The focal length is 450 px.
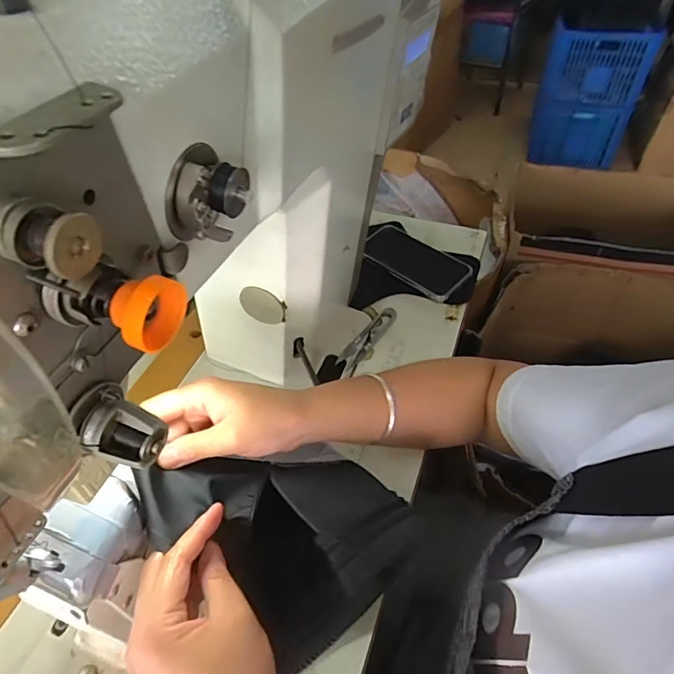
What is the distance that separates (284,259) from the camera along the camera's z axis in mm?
381

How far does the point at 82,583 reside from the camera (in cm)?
25.5

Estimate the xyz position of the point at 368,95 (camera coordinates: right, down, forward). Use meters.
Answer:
(0.026, -0.197, 0.372)

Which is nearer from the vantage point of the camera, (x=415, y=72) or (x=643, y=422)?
(x=643, y=422)

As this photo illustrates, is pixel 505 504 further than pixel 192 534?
Yes

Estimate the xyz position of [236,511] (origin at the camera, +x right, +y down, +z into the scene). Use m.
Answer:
(-0.073, 0.126, 0.327)

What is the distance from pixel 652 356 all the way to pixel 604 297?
8.35 inches

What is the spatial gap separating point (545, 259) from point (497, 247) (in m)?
0.125

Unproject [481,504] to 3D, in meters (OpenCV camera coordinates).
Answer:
(0.215, 0.249, 0.674)

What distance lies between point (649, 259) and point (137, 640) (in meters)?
1.096

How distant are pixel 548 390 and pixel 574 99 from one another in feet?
7.658

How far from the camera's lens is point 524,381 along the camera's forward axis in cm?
40.3

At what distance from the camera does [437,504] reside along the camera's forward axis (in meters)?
0.676

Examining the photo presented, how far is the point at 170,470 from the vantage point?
32.7cm

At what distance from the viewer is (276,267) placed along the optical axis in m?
0.393

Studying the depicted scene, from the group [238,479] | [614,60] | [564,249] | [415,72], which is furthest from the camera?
[614,60]

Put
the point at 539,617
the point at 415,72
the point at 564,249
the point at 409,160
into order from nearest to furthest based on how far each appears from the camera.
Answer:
the point at 539,617
the point at 415,72
the point at 564,249
the point at 409,160

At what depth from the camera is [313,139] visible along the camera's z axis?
0.411 metres

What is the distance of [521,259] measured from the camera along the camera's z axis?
1034 millimetres

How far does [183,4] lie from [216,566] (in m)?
0.296

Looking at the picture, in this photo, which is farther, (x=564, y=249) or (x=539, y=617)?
(x=564, y=249)

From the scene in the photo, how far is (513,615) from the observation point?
0.272 meters

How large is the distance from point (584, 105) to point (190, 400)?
8.161 ft
